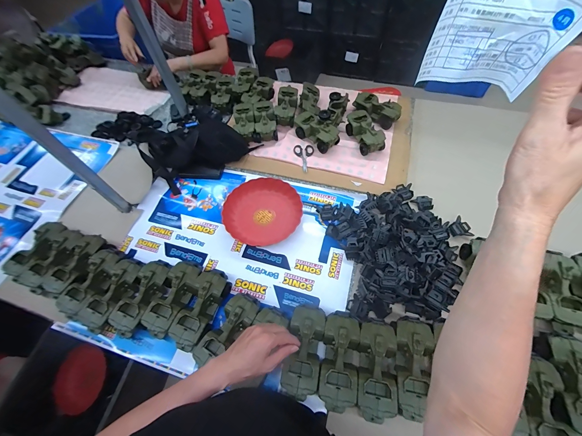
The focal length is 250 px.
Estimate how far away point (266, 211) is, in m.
0.784
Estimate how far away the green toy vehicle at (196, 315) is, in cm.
64.9
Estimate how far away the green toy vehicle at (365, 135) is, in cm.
93.0
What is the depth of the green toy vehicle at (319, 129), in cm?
95.0
